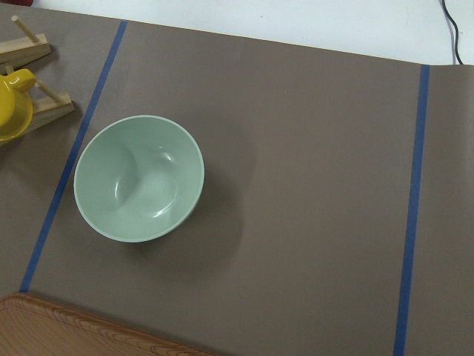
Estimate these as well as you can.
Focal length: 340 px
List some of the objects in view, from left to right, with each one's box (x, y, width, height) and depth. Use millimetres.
1. yellow mug: [0, 69, 36, 73], 380 mm
2. brown wooden board: [0, 293, 210, 63], 356 mm
3. wooden mug rack: [0, 16, 75, 118], 452 mm
4. light green bowl: [74, 115, 130, 128], 401 mm

